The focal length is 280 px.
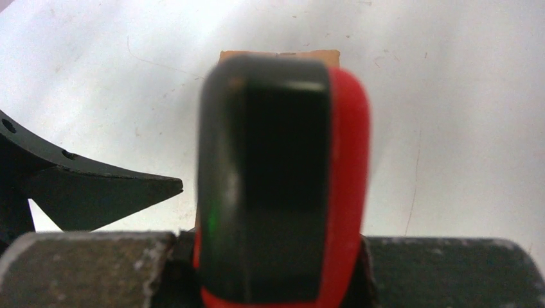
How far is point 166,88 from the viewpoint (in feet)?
1.21

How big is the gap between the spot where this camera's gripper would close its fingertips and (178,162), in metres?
0.21

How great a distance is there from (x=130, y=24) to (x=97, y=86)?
0.379 ft

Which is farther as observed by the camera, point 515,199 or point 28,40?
point 28,40

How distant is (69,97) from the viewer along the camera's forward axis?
0.37 m

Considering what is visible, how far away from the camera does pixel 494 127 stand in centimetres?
31.9

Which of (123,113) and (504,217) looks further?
(123,113)

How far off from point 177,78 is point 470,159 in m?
0.37

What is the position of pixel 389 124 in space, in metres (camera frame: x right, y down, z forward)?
(0.136, -0.035, 0.329)

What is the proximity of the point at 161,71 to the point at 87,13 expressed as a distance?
0.611 feet

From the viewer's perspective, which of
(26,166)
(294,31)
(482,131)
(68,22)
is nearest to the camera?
(26,166)

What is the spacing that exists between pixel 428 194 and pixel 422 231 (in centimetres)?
4.1

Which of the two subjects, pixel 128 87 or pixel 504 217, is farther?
pixel 128 87

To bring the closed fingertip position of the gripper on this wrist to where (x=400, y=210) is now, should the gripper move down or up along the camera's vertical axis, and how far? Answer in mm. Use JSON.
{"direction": "down", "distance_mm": 42}

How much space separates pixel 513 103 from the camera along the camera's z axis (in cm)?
32.9

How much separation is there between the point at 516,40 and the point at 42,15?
0.70 meters

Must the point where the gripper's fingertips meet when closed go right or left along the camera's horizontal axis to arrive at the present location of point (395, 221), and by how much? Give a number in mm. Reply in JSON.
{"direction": "right", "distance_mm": 126}

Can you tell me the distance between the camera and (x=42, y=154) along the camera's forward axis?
0.14 meters

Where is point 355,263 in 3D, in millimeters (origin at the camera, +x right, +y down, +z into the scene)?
(11, 15, 37)

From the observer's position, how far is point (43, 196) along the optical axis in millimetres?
148

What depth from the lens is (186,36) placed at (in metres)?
0.40

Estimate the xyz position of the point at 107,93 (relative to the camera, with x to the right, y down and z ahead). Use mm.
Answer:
(-226, -83, 371)

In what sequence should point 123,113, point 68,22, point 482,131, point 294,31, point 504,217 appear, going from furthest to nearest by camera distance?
point 68,22
point 294,31
point 123,113
point 482,131
point 504,217

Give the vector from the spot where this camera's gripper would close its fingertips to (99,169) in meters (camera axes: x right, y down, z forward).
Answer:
(-0.106, -0.009, 0.017)

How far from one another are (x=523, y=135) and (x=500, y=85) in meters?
0.07

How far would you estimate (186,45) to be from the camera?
1.293 feet

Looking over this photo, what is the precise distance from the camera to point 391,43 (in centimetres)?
37.4
